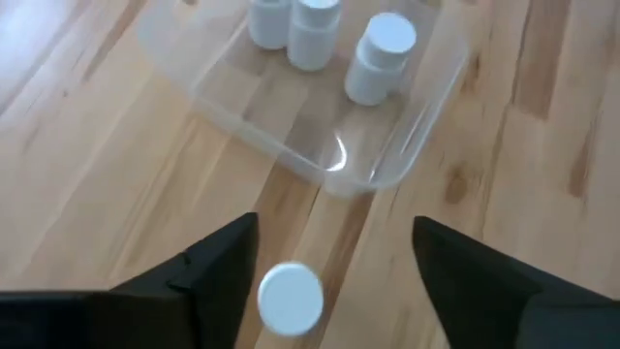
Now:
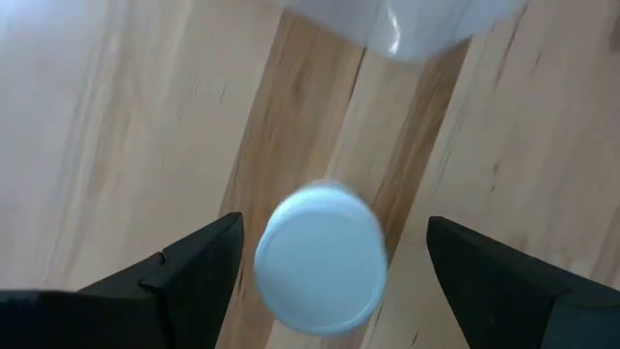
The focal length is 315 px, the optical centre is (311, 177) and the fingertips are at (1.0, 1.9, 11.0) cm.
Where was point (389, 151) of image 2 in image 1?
[331, 246]
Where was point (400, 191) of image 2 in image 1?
[337, 271]
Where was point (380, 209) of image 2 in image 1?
[324, 280]
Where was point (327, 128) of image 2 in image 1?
[295, 230]
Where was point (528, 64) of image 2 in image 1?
[406, 207]
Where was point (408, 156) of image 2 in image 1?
[341, 251]
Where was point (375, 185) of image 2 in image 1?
[322, 265]
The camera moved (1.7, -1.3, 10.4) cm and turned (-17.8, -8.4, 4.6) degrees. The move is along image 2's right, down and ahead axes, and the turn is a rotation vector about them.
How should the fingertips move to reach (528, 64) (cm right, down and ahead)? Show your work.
Same point in image 1: (406, 207)
Lens distortion: small
Corrected for the turn = (406, 207) rotated by (17.8, 8.4, -4.6) degrees = (461, 96)
Disparity in x = 461 - 528 = -67 px
Pixels from centre = 461 - 311 = 150 px
Depth = (focal length · move right - pixels from centre · move ahead) / disparity = (315 · 1.7 - 150 · 10.4) / (-67) = (535.5 - 1560) / (-67) = -1024.5 / (-67) = 15.3 cm
Right of the camera = (x - centre x) · depth / focal length = (528 - 311) · 15.3 / 315 = 10.5 cm
Down from the camera = (y - centre y) · depth / focal length = (64 - 177) · 15.3 / 315 = -5.5 cm
Offset = (right, down, depth) - fingertips = (10.5, -5.5, 15.3) - (1.0, 1.9, 11.0) = (9.5, -7.4, 4.3) cm
Would closing now pinch that exact spot? no
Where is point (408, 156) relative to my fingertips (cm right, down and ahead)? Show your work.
Same point in image 1: (341, 251)
Lens distortion: small
Corrected for the turn = (341, 251) rotated by (17.8, 8.4, -4.6) degrees = (390, 148)
Disparity in x = 390 - 408 = -18 px
Pixels from centre = 390 - 311 = 79 px
Depth = (focal length · move right - pixels from centre · move ahead) / disparity = (315 · 1.7 - 79 · 10.4) / (-18) = (535.5 - 821.6) / (-18) = -286.1 / (-18) = 15.9 cm
Right of the camera = (x - centre x) · depth / focal length = (408 - 311) · 15.9 / 315 = 4.9 cm
Down from the camera = (y - centre y) · depth / focal length = (156 - 177) · 15.9 / 315 = -1.1 cm
Offset = (right, down, depth) - fingertips = (4.9, -1.1, 15.9) - (1.0, 1.9, 11.0) = (3.9, -3.0, 4.9) cm
Would closing now pinch that exact spot? no
